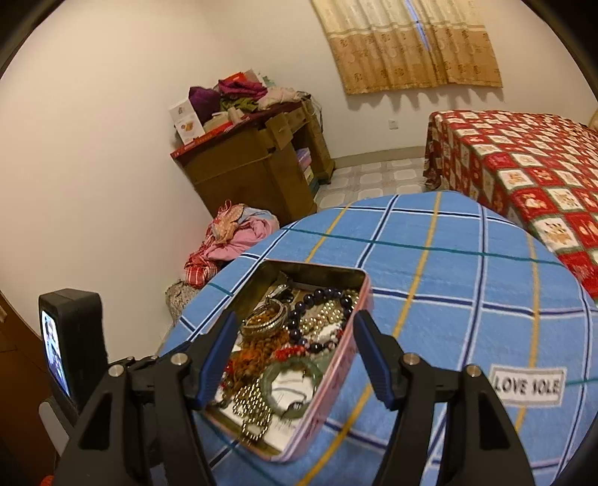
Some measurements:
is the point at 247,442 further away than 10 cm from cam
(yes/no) Yes
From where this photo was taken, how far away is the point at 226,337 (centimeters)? 9.3 cm
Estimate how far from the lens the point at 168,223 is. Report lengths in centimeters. 114.8 cm
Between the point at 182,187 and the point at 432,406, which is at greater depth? The point at 182,187
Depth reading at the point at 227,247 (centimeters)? 115.4 cm
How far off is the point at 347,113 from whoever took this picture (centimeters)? 174.1 cm
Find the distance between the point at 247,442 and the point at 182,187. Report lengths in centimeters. 138.0 cm
